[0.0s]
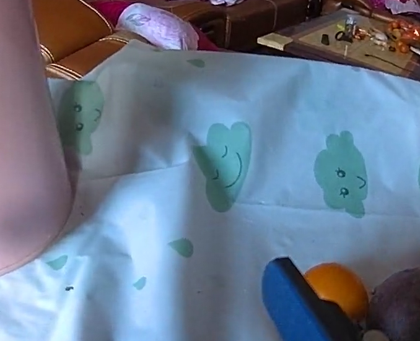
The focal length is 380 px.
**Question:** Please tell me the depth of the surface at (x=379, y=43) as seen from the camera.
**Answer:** roughly 179.4 cm

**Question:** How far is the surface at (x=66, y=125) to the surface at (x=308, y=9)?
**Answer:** roughly 347.6 cm

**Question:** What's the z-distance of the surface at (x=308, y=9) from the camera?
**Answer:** roughly 324.5 cm

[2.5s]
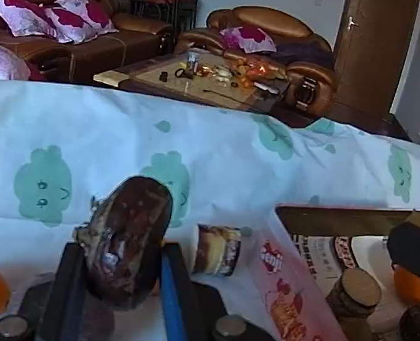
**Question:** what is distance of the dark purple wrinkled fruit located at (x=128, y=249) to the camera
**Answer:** roughly 10.2 cm

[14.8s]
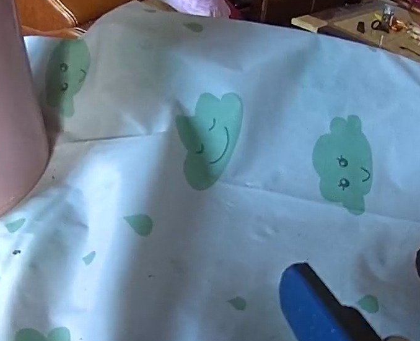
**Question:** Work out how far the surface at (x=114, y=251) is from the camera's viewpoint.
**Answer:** roughly 16.4 cm

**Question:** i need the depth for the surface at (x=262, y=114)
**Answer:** roughly 23.9 cm

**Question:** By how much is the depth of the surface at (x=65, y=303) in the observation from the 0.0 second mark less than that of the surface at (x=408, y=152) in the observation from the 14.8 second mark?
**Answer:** 7.0 cm

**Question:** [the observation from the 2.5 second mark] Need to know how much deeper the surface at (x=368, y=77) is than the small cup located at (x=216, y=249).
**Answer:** roughly 395.7 cm

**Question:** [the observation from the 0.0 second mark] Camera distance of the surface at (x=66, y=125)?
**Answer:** roughly 27.4 cm

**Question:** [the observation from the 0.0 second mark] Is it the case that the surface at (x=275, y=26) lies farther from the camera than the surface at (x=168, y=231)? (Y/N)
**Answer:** Y

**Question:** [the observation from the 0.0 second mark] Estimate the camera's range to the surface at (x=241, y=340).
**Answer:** roughly 17.5 cm

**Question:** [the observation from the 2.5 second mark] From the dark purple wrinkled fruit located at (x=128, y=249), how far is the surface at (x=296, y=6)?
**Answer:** roughly 449.5 cm

